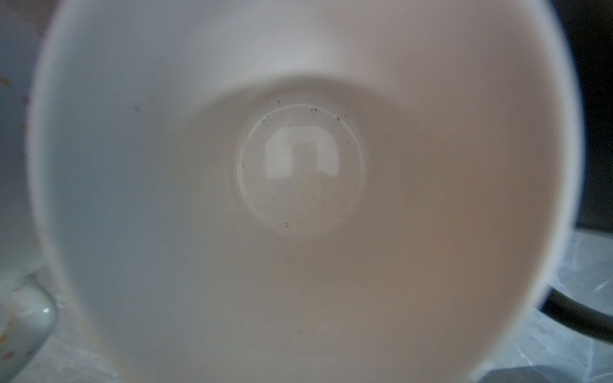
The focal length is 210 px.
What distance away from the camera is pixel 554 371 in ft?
0.502

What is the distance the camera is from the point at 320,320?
75 millimetres

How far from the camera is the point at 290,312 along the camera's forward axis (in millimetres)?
76

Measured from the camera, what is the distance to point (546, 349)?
15.2 centimetres

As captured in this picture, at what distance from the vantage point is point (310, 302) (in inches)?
3.22

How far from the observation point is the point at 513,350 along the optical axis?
15.0 centimetres

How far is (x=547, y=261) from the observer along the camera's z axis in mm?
54

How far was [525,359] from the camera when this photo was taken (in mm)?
151

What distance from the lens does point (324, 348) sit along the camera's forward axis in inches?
2.68
